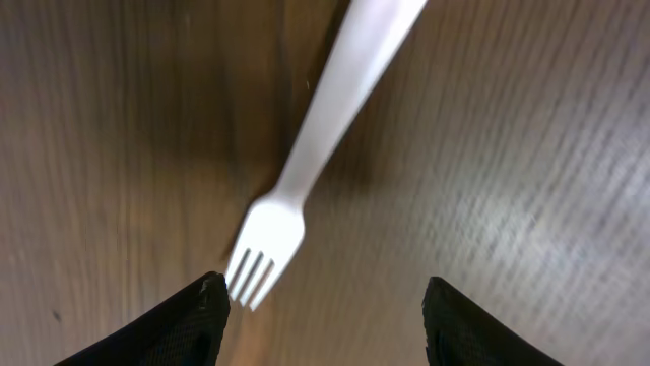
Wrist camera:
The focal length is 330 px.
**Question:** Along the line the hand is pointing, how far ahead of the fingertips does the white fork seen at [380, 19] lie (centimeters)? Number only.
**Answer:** 5.6

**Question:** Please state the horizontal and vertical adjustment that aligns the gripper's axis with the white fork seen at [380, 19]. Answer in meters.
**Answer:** 0.020 to the right; 0.075 up

